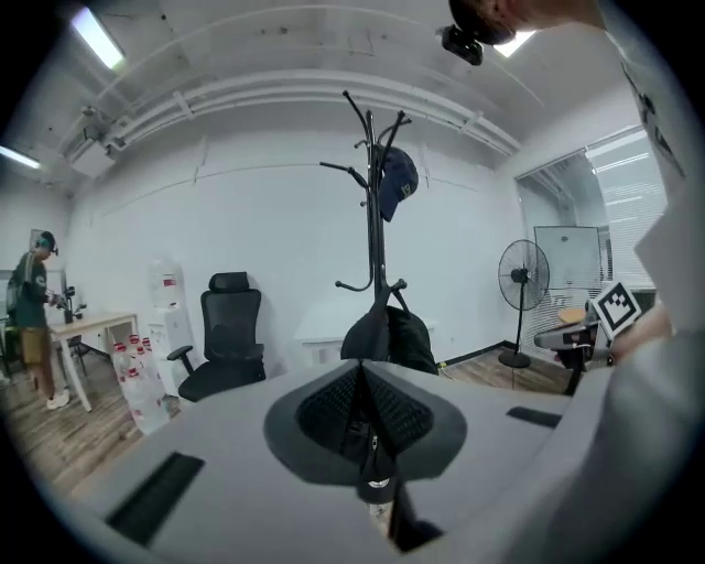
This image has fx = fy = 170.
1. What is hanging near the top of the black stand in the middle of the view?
A dark blue cap is hanging there.
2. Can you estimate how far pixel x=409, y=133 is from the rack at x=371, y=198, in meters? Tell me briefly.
Just about 1.86 m.
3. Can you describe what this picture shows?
A fisheye view of a white-walled room shows a black coat rack with a dark blue cap on it, an office chair, a standing fan, large water bottles and a person standing near a table on the left.
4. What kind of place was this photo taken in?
an office-like indoor room
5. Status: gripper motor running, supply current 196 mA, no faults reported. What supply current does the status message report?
196 mA
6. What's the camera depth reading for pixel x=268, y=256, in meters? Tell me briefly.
Roughly 1.28 m.
